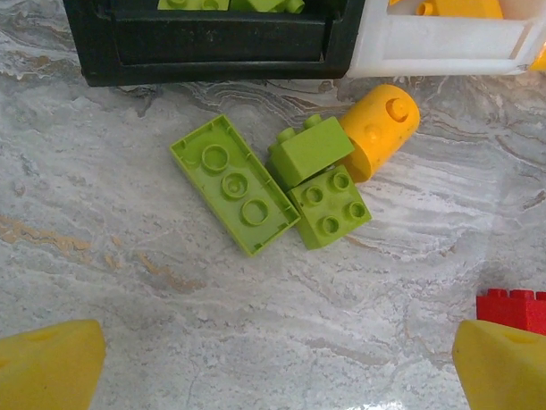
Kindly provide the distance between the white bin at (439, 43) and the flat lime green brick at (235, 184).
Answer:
The distance from the white bin at (439, 43) to the flat lime green brick at (235, 184) is 129 millimetres.
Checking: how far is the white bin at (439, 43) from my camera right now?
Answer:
From the viewpoint of this photo, the white bin at (439, 43) is 182 millimetres away.
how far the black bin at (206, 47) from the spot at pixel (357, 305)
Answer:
The segment joining the black bin at (206, 47) and the spot at pixel (357, 305) has a length of 144 millimetres.
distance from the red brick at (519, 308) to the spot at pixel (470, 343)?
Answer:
The estimated distance from the spot at pixel (470, 343) to the red brick at (519, 308) is 122 millimetres.
